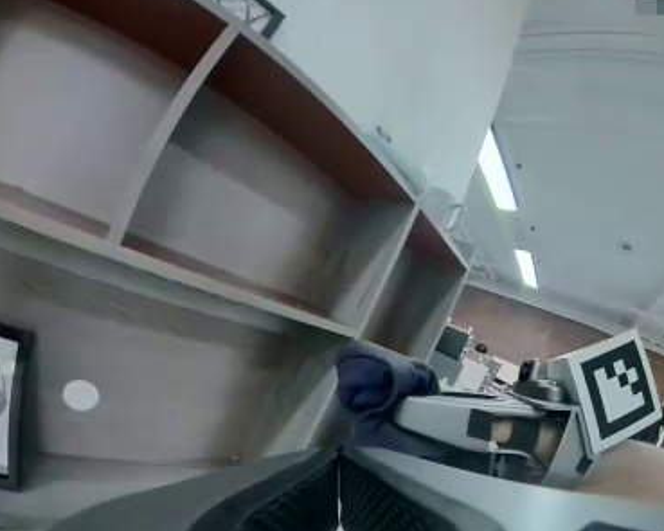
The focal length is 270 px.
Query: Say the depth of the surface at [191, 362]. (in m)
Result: 0.358 meters.
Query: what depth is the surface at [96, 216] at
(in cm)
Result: Estimated at 25.5 centimeters.
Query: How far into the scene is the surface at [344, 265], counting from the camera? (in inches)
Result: It's about 17.3 inches away.
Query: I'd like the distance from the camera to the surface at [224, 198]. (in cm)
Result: Roughly 34.7 centimeters.
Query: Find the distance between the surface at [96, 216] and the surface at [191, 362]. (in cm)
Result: 23.4 centimeters
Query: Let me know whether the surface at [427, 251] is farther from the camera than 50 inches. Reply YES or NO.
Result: NO.
